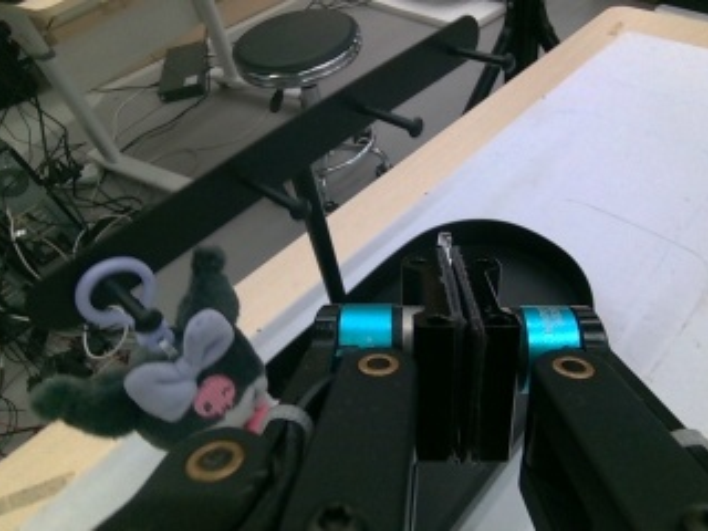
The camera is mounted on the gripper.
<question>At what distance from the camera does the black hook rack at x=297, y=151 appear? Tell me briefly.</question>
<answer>22.0 centimeters, roughly.</answer>
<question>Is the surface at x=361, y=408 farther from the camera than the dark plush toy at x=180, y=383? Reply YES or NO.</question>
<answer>NO</answer>
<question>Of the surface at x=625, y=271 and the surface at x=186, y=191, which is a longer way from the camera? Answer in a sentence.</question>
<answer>I'd go with the surface at x=625, y=271.</answer>
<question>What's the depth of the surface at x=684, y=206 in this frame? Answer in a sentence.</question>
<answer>The surface at x=684, y=206 sits about 38.4 centimeters away.</answer>
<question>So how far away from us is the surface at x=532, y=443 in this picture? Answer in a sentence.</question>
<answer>The camera is 7.2 centimeters from the surface at x=532, y=443.</answer>
